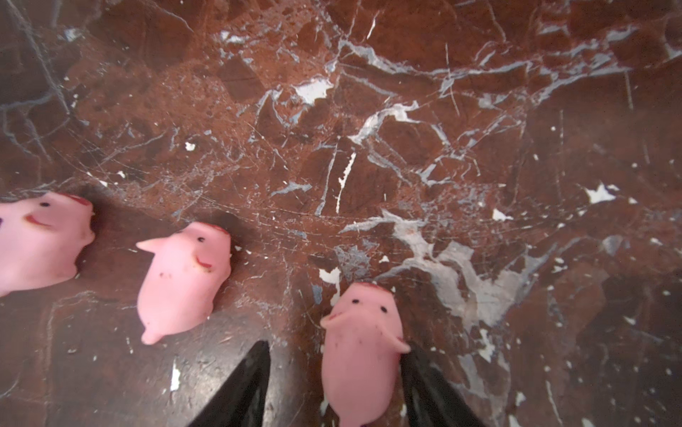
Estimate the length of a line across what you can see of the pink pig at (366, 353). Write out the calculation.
Physical span ≈ 3.0 cm
Edge pixels: (323, 355), (400, 353)
Span in the image = √((400 − 323)² + (355 − 353)²) = 77 px
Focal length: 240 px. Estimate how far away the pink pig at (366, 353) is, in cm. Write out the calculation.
Depth = focal length × physical span / span in the image = 240 × 3.0 / 77 = 9.4 cm
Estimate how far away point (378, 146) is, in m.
0.132
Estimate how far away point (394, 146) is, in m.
0.131
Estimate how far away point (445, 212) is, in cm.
12.3
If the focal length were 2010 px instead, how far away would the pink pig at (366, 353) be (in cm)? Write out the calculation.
Depth = focal length × physical span / span in the image = 2010 × 3.0 / 77 = 78.3 cm
